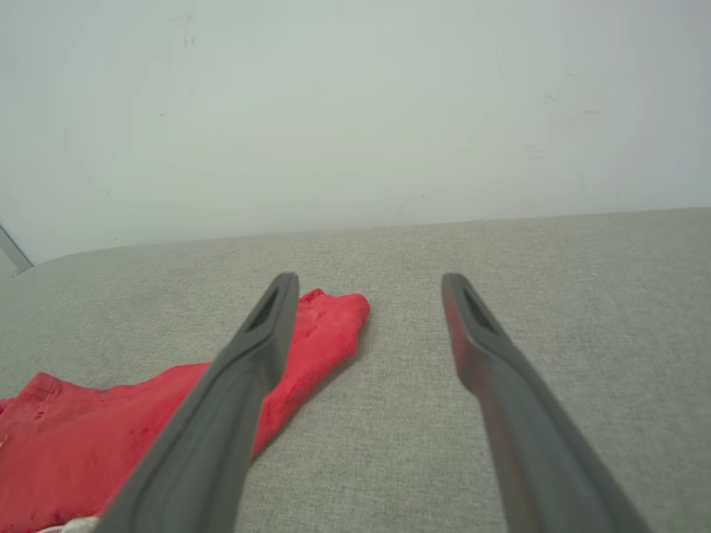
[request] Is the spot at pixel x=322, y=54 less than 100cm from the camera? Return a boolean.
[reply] True
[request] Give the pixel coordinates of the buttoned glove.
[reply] No buttoned glove visible
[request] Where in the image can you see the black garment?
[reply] No black garment in view
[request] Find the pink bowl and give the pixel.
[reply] No pink bowl in this image
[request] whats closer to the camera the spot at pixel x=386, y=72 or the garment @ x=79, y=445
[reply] The garment @ x=79, y=445
